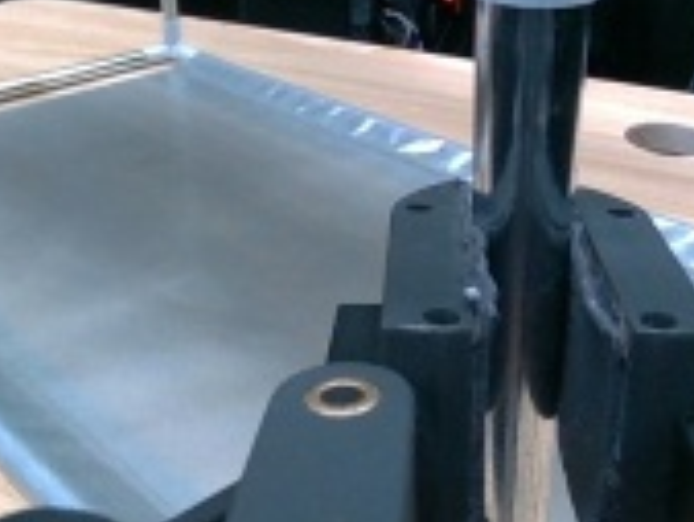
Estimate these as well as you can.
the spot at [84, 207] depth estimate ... 42.0 cm
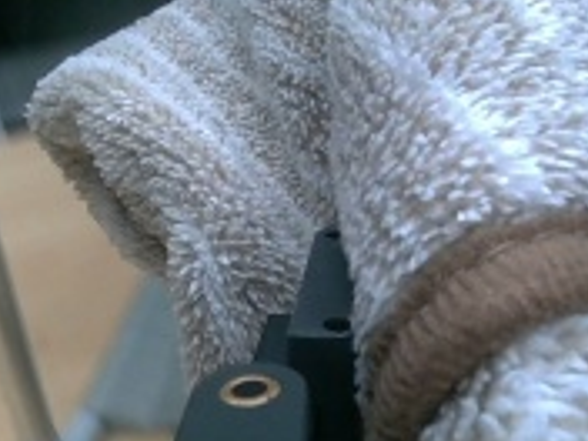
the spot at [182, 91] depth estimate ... 12.7 cm
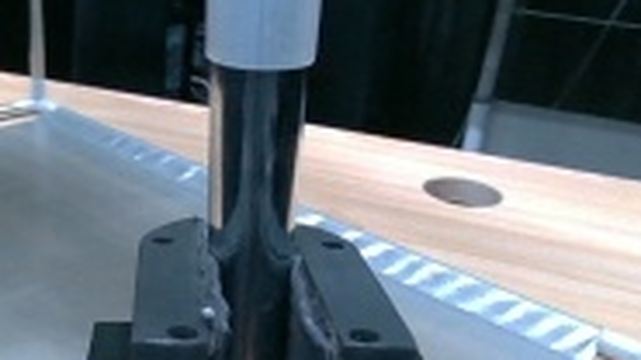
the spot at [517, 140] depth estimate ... 177.9 cm
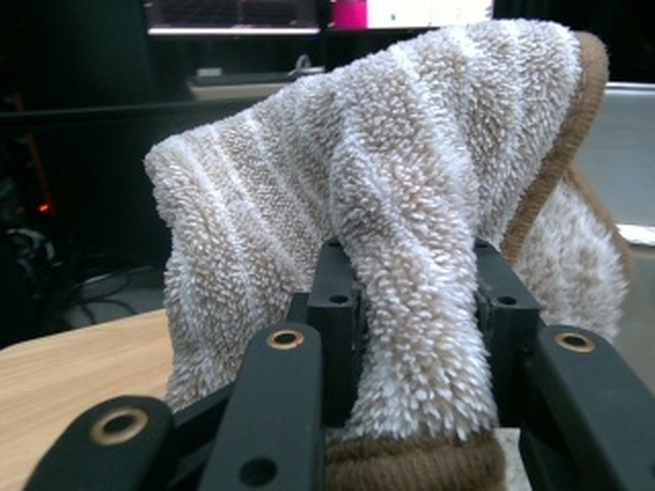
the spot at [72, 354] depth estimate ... 40.7 cm
